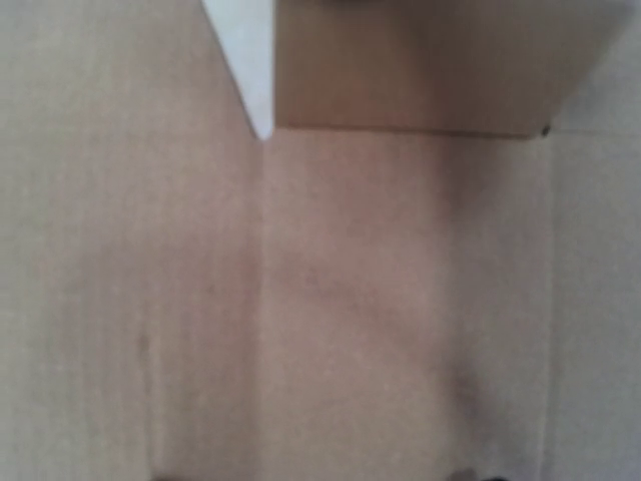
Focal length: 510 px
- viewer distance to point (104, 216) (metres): 0.097
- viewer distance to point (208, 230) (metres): 0.098
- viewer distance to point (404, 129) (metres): 0.102
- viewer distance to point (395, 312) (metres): 0.100
